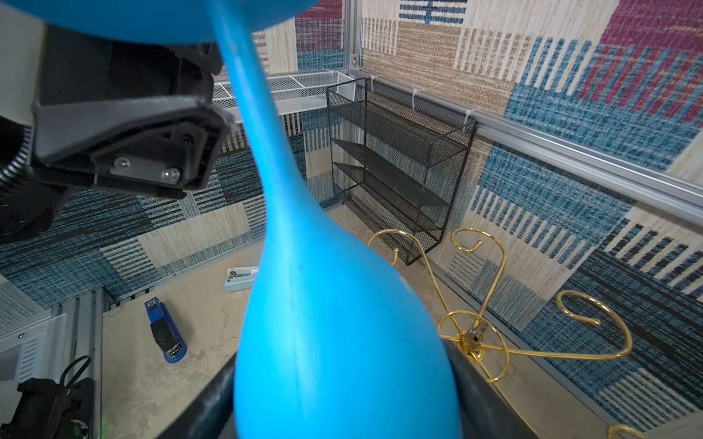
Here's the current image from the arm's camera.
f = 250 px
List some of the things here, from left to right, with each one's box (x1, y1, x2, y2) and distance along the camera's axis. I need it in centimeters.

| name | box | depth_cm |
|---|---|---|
| blue stapler | [145, 297, 187, 363] | 47.7 |
| white wire shelf | [212, 70, 353, 123] | 58.2 |

